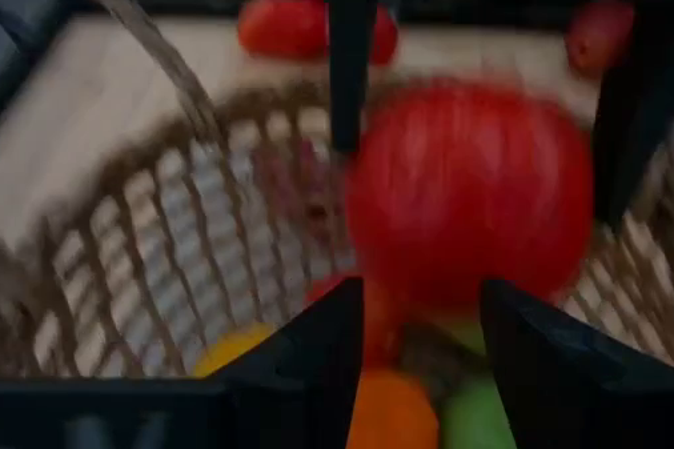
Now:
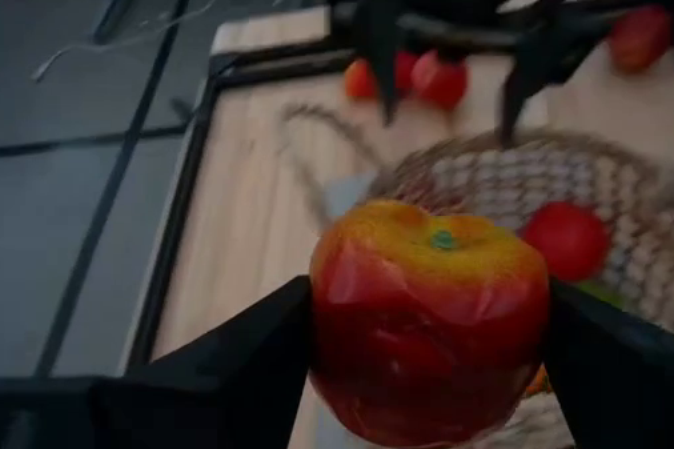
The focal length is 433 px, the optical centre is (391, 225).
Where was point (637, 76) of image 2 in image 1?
[591, 80]
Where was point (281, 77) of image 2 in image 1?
[163, 12]
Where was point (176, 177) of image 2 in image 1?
out of view
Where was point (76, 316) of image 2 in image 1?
out of view
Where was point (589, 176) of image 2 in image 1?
hidden
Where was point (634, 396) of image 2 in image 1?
on the gripper
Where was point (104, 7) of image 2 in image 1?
out of view
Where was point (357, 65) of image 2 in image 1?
[257, 6]
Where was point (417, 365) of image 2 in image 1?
moved
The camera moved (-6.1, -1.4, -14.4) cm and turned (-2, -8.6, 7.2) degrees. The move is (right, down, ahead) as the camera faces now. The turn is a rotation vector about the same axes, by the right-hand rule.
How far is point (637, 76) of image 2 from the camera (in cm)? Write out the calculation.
Match in image 1: (591, 80)
Lens distortion: small
Without the rotation = (591, 80) rotated by (2, 8.6, -7.2) degrees = (656, 19)
Parallax in y = 19 - 76 = -57 px
Pixels from centre = 19 - 225 = -206 px
Depth = (focal length × move down - pixels from centre × move ahead) / parallax = (433 × (-1.4) - (-206) × (-14.4)) / (-57) = (-606.2 - 2966.4) / (-57) = -3572.6 / (-57) = 62.7 cm
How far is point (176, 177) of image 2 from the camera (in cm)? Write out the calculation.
Match in image 1: out of view, so can't triangulate
Depth by eye ≈ 65.0 cm
